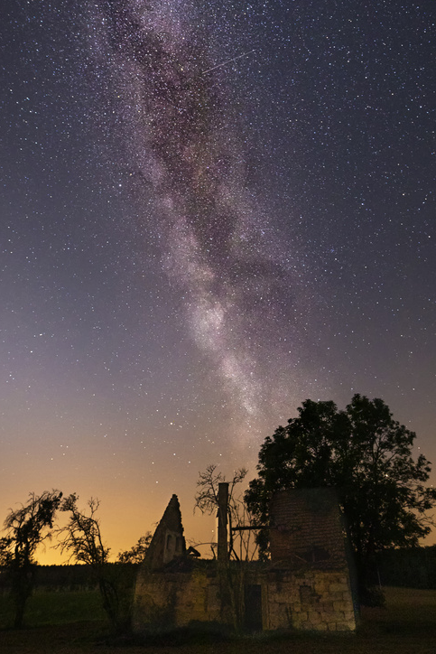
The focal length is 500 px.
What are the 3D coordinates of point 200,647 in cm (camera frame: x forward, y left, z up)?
(2156, 65, -1347)

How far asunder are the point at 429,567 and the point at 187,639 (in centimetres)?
6216

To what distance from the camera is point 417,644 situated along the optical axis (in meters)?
19.7

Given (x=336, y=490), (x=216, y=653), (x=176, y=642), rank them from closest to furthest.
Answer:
(x=216, y=653), (x=176, y=642), (x=336, y=490)

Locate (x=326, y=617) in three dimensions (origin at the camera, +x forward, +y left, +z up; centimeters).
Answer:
(2309, -494, -1329)

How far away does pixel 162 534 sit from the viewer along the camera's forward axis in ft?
98.5

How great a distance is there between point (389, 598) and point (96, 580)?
42.8 m

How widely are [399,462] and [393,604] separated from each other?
80.4 ft

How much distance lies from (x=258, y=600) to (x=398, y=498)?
986 cm

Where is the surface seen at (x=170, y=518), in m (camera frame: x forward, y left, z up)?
(32.25, 2.92, -12.25)

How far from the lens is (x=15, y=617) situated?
33.8 m

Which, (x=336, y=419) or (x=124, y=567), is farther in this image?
(x=336, y=419)

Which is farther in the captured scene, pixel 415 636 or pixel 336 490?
pixel 336 490

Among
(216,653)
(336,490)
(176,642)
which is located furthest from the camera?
(336,490)

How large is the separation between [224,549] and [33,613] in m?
27.2

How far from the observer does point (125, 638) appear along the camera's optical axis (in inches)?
974

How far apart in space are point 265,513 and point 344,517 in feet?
16.1

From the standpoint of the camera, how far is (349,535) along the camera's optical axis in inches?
1164

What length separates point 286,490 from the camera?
28.6 meters

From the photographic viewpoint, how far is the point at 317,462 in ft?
102

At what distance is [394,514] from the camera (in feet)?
94.4

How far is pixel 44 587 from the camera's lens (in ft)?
230
